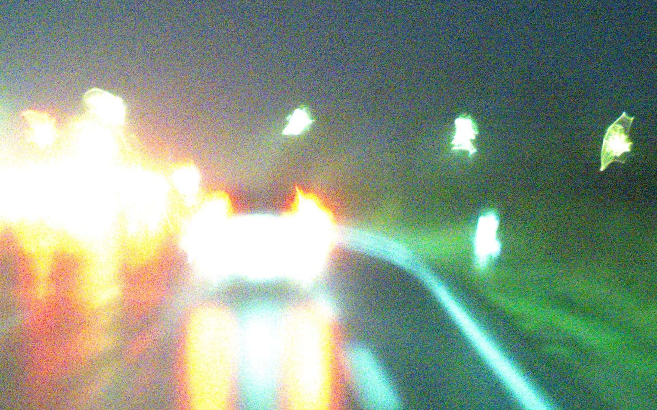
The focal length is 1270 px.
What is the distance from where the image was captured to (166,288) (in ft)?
50.8

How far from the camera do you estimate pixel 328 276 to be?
15.8m

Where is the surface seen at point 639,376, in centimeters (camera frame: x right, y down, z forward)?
(259, 142, 1055)

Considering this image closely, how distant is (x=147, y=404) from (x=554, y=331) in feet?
21.1

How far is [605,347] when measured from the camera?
1211cm

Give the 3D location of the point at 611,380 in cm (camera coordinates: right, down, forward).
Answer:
(230, 142, 1029)

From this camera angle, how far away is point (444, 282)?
18.9m

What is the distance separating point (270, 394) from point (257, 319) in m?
0.94

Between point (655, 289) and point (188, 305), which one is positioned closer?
point (188, 305)

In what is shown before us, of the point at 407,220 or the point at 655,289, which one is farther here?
the point at 407,220

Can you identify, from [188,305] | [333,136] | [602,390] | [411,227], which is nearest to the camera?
[602,390]

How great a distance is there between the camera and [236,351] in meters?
15.7

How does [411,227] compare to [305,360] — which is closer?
[305,360]

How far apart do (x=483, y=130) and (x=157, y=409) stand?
34931mm

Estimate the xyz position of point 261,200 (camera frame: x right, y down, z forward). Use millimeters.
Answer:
(-837, -56, 15890)

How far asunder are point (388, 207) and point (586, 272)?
30.7m

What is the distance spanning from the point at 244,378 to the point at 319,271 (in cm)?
160

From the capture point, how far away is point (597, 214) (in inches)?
1139

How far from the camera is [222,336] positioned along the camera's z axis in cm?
1568

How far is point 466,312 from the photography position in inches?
586

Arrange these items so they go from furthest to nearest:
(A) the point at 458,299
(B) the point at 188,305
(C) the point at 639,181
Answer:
(C) the point at 639,181, (A) the point at 458,299, (B) the point at 188,305

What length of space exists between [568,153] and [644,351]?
23.8 m

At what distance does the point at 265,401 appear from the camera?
51.3ft
